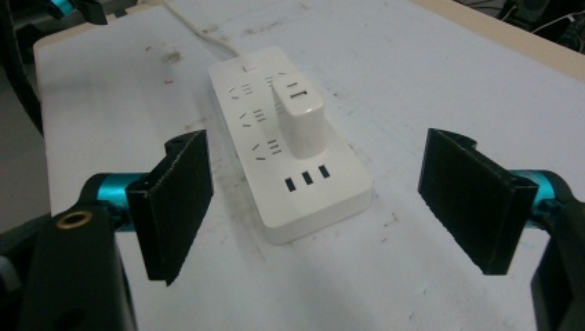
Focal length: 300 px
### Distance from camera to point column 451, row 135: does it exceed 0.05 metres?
Yes.

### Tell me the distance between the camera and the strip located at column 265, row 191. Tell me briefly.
About 0.22 metres.

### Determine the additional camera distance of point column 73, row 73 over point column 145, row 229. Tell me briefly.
That's about 0.33 metres.

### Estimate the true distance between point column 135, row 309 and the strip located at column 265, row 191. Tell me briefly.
0.12 metres

